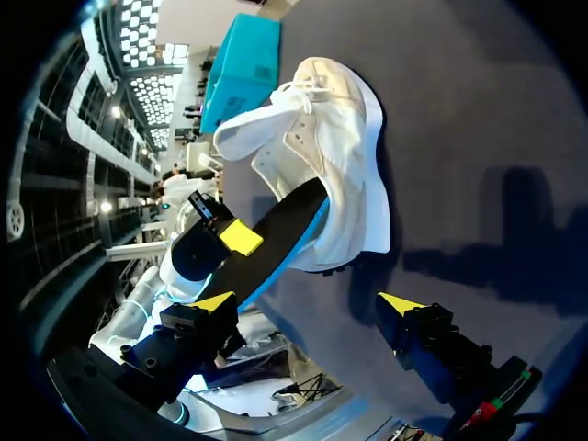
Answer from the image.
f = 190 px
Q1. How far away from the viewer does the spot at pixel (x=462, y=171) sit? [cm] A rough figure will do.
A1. 13

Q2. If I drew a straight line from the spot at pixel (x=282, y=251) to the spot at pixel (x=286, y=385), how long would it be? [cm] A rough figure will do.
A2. 302

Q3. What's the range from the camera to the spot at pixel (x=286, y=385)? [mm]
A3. 2091

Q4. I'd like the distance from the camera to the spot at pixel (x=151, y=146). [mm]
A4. 5179

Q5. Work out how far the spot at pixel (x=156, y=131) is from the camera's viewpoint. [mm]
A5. 5088

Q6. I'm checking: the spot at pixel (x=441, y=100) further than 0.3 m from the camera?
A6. no

